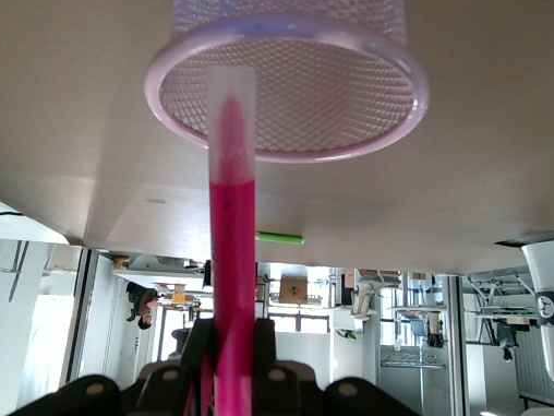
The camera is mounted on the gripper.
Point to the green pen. column 278, row 238
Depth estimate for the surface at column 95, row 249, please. 130.9 centimeters
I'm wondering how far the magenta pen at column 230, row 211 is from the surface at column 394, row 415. 7.0 centimeters
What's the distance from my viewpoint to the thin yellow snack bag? not in frame
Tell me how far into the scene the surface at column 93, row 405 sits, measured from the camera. 10.5 centimeters
